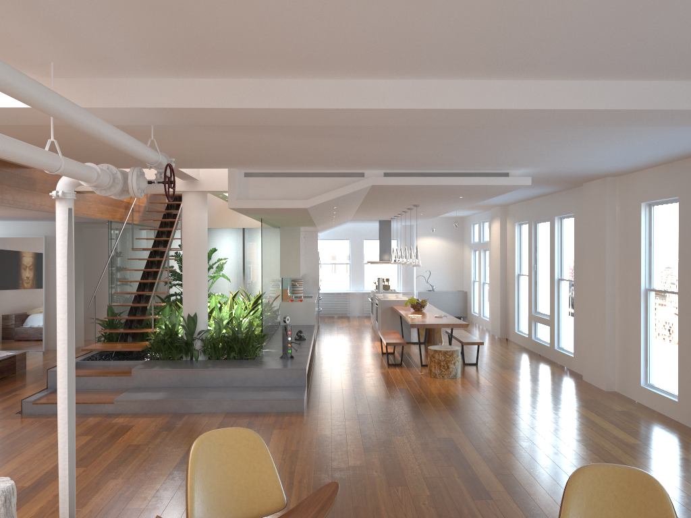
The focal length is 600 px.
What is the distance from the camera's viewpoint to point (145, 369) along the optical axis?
718 centimetres

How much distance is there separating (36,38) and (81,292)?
949 centimetres

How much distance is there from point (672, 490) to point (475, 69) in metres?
3.41

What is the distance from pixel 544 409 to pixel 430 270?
9.58m

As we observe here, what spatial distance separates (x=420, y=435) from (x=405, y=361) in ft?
13.0

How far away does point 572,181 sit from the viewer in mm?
8006

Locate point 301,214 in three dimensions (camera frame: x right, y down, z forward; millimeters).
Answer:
(-574, -583, 7899)

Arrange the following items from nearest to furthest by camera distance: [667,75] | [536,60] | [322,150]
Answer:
[536,60]
[667,75]
[322,150]

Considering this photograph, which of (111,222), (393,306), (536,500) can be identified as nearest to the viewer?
(536,500)

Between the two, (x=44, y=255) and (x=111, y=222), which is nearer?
(x=111, y=222)

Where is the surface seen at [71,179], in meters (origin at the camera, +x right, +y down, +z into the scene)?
(-1.73, -0.50, 3.77)

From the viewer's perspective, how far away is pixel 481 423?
6150 mm

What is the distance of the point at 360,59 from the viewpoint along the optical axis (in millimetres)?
3203

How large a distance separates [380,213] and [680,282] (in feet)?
20.4

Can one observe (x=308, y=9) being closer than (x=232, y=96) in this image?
Yes

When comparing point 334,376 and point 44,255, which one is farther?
point 44,255

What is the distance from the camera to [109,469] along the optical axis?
4876 mm

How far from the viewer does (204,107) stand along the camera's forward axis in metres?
3.55

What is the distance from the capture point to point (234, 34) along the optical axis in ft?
9.29

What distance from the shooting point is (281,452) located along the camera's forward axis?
17.3 ft

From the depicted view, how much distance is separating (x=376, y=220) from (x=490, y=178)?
7.63m

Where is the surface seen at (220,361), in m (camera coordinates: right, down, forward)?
(-1.60, 1.32, 7.71)

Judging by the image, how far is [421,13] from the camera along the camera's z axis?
258 cm
